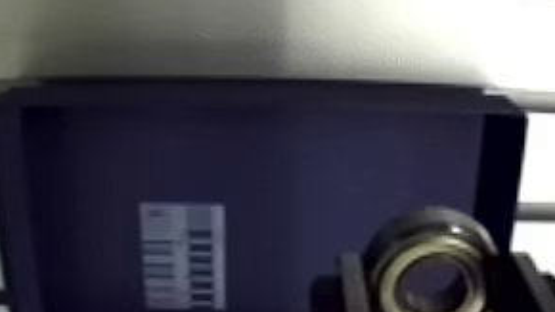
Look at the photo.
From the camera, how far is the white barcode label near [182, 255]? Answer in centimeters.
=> 31.3 centimeters
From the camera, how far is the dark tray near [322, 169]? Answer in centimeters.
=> 30.0 centimeters
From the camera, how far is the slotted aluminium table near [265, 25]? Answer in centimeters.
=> 28.4 centimeters
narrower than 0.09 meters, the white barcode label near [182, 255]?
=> yes
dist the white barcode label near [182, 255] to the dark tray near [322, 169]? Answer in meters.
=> 0.071 meters
